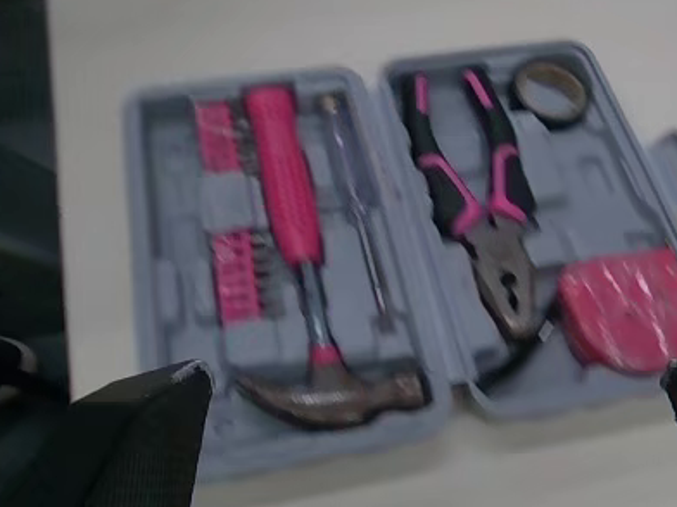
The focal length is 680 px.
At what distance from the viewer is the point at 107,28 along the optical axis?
398 millimetres

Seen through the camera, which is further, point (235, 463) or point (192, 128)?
point (192, 128)

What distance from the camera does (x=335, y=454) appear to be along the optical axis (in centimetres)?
25.6

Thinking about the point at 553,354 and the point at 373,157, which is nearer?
the point at 553,354

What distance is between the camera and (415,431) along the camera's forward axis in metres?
0.258

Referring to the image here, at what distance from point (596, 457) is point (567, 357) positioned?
4.4 cm

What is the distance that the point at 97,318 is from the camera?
305 mm

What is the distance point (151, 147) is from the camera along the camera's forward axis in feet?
1.142

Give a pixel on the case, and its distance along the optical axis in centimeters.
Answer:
(156,212), 32.7 centimeters

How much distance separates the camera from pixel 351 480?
264mm

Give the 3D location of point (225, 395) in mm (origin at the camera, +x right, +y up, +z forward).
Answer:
(-46, -59, 278)

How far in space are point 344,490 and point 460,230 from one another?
0.421ft

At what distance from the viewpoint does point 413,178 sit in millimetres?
325

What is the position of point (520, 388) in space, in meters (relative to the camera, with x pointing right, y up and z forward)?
(0.077, -0.057, 0.276)

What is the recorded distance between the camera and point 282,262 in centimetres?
31.1

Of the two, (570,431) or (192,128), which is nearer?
(570,431)

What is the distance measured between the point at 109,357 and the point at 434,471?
14.6cm

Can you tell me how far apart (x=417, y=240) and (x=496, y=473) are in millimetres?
108
